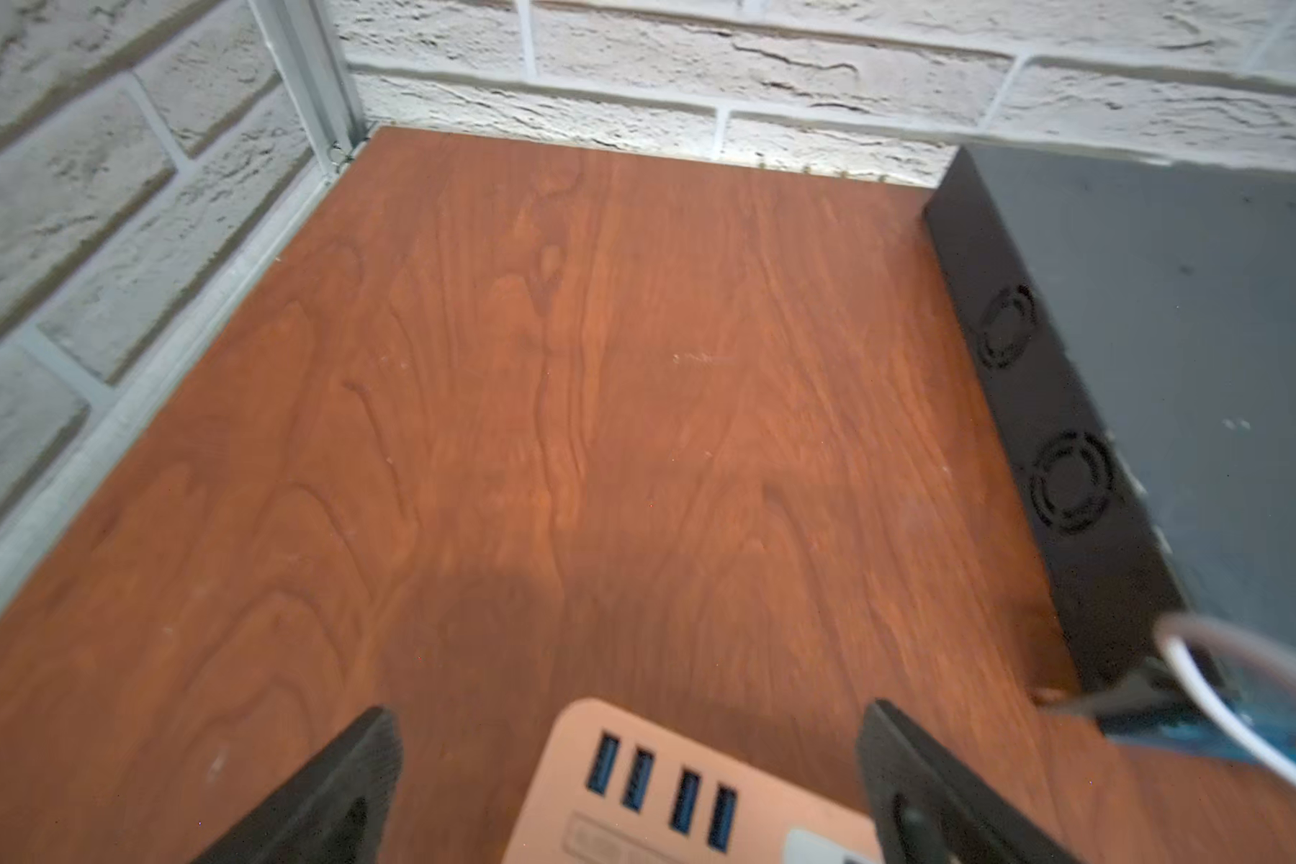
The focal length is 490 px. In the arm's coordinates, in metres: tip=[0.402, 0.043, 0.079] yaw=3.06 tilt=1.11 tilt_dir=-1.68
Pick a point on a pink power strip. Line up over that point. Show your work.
Pink power strip: pixel (663, 786)
Spot straight below the gripper: (629, 742)
Offset right in the image ≈ 0.009 m
Offset up in the image ≈ -0.008 m
Image right, in the arm's axes = (cos(yaw), sin(yaw)) = (cos(3.06), sin(3.06)) = (-0.997, 0.082)
Image up, in the arm's axes = (-sin(yaw), cos(yaw)) = (-0.082, -0.997)
Move = offset right · image right + offset up · image up = 0.009 · (-0.997, 0.082) + (-0.008) · (-0.082, -0.997) = (-0.008, 0.009) m
Goal = tip + move = (0.402, 0.043) + (-0.008, 0.009) = (0.394, 0.052) m
Length of the move = √((-0.008)² + 0.009²) = 0.012 m
Lined up before the move (within 0.02 m)? 0.012 < 0.02, so yes
